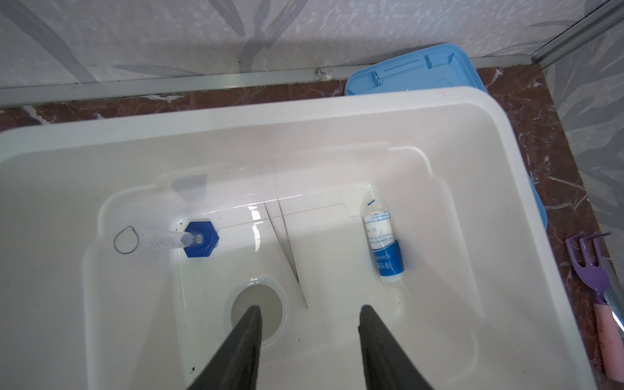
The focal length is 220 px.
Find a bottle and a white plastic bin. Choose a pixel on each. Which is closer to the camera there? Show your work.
Bottle: at (382, 239), depth: about 28.1 cm
White plastic bin: at (113, 320), depth: about 15.9 cm
Depths: 15.9 < 28.1
Closer: white plastic bin
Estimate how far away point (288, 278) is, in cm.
27.8
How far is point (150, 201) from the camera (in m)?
0.193
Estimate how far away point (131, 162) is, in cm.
13.5
